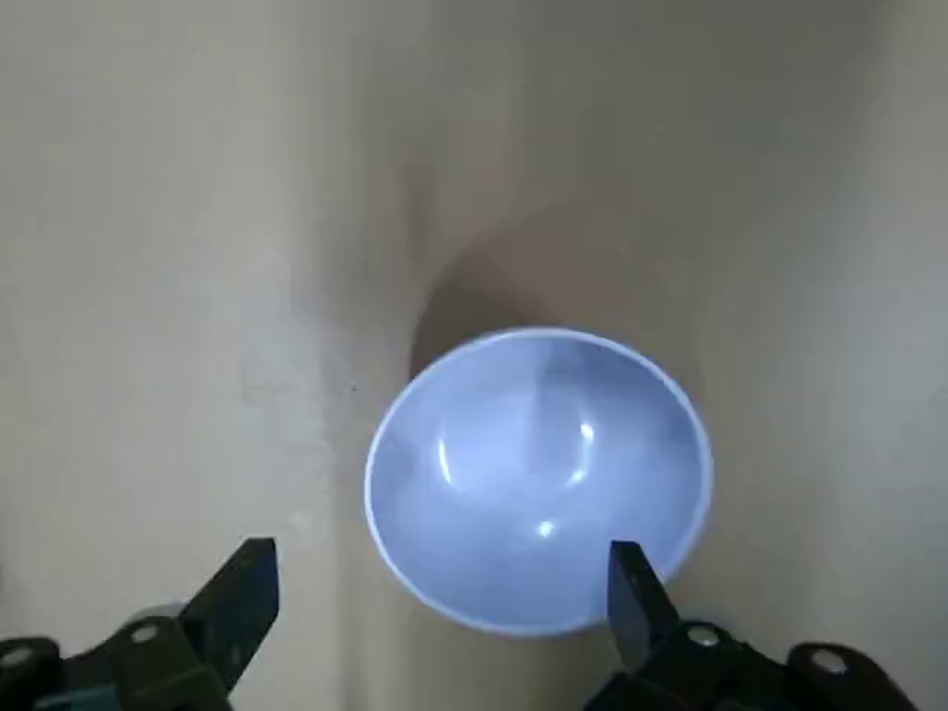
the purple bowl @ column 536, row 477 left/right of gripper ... right
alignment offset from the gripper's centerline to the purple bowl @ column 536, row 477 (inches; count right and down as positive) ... [1.4, 0.8]
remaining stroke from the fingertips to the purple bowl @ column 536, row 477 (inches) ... 4.8
